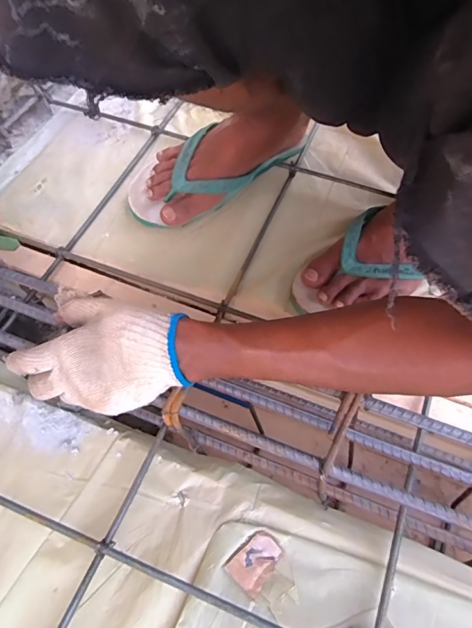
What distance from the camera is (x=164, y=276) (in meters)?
0.52

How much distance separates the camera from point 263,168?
1.858 feet

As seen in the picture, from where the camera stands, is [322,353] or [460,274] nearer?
[460,274]

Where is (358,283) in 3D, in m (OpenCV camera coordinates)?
(0.139, -0.035, 0.473)

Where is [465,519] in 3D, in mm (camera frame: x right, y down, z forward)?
(184, 165, 332)

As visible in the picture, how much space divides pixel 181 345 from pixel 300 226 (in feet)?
0.88

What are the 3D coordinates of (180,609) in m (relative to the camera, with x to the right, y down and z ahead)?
(-0.045, 0.246, 0.347)

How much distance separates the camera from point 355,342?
323mm

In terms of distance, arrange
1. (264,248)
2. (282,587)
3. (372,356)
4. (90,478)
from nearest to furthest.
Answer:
(372,356)
(282,587)
(90,478)
(264,248)

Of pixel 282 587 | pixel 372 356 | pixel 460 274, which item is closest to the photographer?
pixel 460 274

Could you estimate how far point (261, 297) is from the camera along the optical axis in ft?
1.61

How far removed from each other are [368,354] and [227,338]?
0.369 ft

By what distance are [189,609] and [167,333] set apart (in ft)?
0.76

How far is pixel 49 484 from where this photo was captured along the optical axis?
404mm

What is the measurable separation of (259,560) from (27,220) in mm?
484

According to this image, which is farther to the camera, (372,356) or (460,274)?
(372,356)

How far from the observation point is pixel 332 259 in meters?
0.48

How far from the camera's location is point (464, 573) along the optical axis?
367 mm

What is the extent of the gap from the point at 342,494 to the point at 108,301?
0.29m

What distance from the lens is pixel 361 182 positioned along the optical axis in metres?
0.57

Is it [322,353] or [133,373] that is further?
[133,373]

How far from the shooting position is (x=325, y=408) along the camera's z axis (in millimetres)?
453

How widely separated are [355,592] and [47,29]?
1.439 feet
